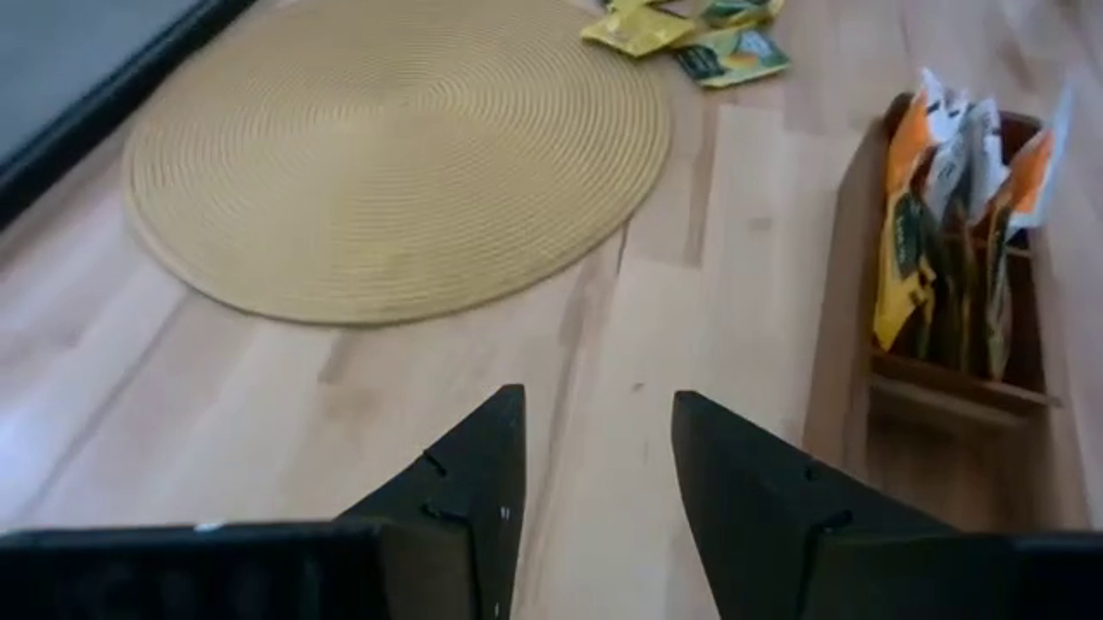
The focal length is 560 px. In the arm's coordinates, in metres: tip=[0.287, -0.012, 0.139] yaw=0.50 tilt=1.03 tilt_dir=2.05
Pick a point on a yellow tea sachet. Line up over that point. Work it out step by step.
Yellow tea sachet: at (729, 57)
Going straight down, the gripper lands at: (573, 587)
Offset right in the picture ≈ 0.121 m
Offset up in the picture ≈ 0.357 m
Picture right, in the arm's axes = (cos(yaw), sin(yaw)) = (cos(0.50), sin(0.50)) = (0.878, 0.479)
Picture up, in the arm's axes = (-sin(yaw), cos(yaw)) = (-0.479, 0.878)
Move = offset right * picture right + offset up * picture up = 0.121 * (0.878, 0.479) + 0.357 * (-0.479, 0.878) = (-0.065, 0.371) m
Target = tip + move = (0.287, -0.012) + (-0.065, 0.371) = (0.222, 0.359) m
Length of the move = sqrt((-0.065)^2 + 0.371^2) = 0.377 m
Lined up to begin with (within 0.02 m)? 0.377 >= 0.02, so no
